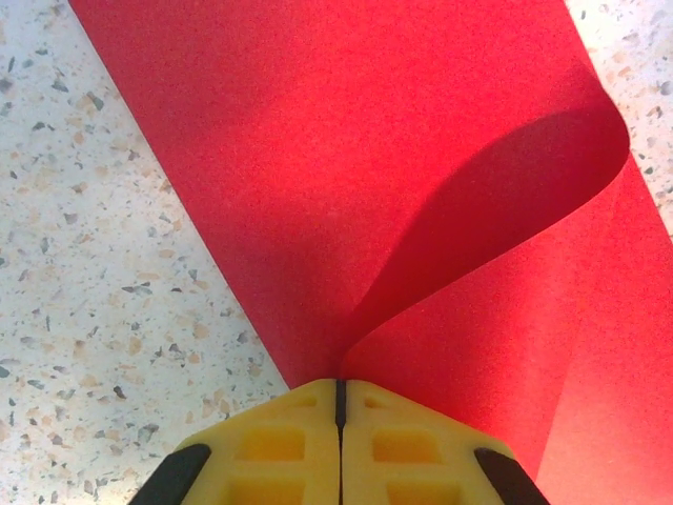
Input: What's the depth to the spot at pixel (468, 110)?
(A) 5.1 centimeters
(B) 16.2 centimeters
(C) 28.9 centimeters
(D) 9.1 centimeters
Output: D
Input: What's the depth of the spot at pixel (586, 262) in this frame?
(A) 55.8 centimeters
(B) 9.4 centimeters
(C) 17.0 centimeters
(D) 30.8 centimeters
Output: B
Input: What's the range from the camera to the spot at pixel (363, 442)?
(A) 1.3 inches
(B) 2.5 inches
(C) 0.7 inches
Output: B
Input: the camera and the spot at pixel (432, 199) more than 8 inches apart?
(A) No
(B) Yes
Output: A
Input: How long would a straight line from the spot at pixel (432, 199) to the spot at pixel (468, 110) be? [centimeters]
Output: 2.1 centimeters
